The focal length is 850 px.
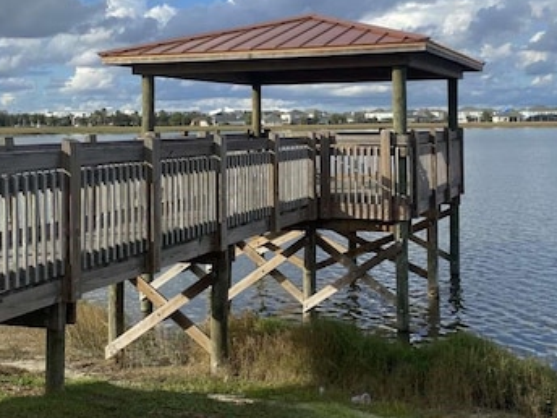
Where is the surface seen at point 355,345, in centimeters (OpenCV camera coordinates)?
(110, 194, 1234)

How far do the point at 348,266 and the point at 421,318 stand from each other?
2.42m

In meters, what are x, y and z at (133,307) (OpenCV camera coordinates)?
(-3.04, 2.04, 18.44)

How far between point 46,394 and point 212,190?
3.40m

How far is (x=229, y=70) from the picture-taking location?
50.1ft

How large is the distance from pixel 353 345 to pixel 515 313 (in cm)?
662

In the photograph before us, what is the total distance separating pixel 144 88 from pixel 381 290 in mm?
5815

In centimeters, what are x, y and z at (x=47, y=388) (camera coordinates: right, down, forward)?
(-232, 179, 894)

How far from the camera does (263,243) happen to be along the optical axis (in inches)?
734

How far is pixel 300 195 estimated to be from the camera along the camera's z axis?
14.0 metres

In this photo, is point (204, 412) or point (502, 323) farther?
point (502, 323)

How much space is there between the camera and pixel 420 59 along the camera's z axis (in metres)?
14.4

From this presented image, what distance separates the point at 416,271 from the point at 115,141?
36.5 feet

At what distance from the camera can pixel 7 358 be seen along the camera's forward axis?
12.4 meters

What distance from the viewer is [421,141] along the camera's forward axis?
1525 cm

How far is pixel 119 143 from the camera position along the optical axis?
8981mm

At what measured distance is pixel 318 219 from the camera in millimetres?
14816

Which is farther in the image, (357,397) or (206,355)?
(206,355)

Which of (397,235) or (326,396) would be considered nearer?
(326,396)

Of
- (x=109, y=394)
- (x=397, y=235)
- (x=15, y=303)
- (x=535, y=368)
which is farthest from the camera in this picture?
(x=397, y=235)

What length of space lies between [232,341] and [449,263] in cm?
1108

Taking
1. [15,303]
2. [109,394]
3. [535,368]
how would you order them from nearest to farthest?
1. [15,303]
2. [109,394]
3. [535,368]

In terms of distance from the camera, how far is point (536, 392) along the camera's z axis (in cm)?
1072
